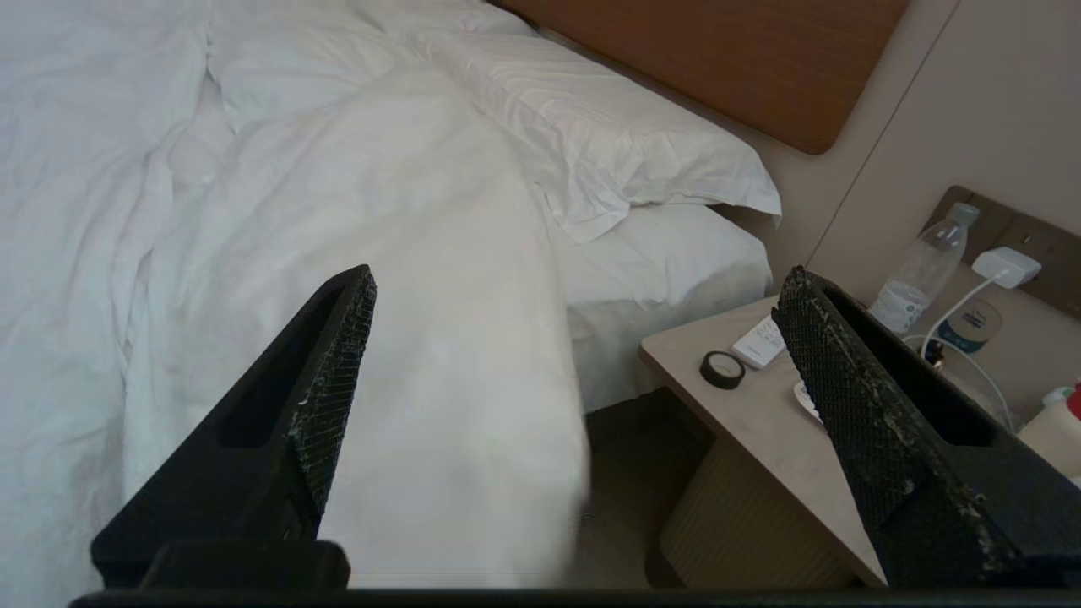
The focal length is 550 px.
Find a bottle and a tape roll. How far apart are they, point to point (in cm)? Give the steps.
Bottle: pixel (926, 265), depth ≈ 85.3 cm
Tape roll: pixel (722, 370), depth ≈ 76.1 cm
Difference in the image plane ≈ 38.5 cm
Depth difference = 85.3 - 76.1 = 9.2 cm
Total distance = √(difference in the image plane² + depth difference²) = √(38.5² + 9.2²) = 39.6 cm
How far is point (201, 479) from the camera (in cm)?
7.2
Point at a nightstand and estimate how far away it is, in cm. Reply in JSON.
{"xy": [786, 423], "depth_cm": 71.4}
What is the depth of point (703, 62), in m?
1.094
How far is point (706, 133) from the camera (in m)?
0.999
